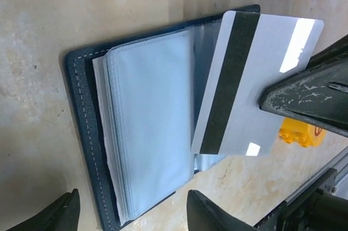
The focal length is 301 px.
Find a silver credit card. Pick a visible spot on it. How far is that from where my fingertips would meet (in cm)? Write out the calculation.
Where the fingertips would meet: pixel (131, 198), depth ≈ 14.9 cm
Silver credit card: pixel (256, 76), depth ≈ 16.7 cm
Ahead = object depth - fingertip depth = 16.7 - 14.9 = 1.8 cm
Right of the fingertips ≈ 7.0 cm
Down from the fingertips ≈ -6.6 cm
Straight-line distance = √(ahead² + right² + down²) = √(1.8² + 7.0² + (-6.6)²) = 9.8 cm
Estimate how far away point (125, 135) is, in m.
0.153
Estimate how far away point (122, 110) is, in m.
0.147
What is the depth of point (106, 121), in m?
0.144
